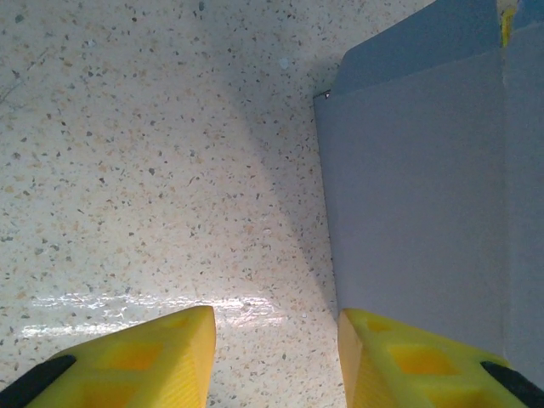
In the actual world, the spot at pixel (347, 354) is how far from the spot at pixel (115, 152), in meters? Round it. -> 0.17
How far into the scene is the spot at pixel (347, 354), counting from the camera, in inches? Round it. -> 3
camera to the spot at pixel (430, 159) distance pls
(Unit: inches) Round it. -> 6
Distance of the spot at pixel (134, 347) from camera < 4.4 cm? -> no
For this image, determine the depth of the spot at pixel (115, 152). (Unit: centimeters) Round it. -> 19
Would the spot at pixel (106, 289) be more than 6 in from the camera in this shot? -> yes
